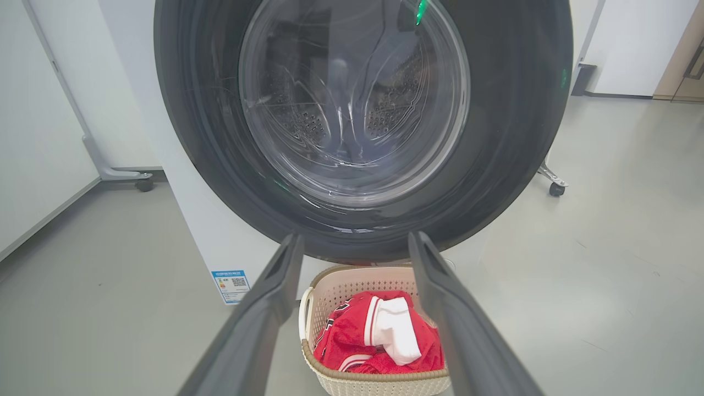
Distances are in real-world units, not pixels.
Pixel (x=88, y=331) and pixel (x=155, y=339) sit about 12.6 centimetres from each other.
Pixel (x=157, y=333) and pixel (x=133, y=350) sit about 4.4 centimetres from each other.
Pixel (x=212, y=324) and pixel (x=87, y=331) sit about 22.0 centimetres from each other.
The depth of pixel (x=212, y=324) is 52.3 centimetres.
The camera depth at pixel (x=155, y=339) is 48.4 centimetres.
Pixel (x=133, y=350) is at a depth of 46.0 centimetres.
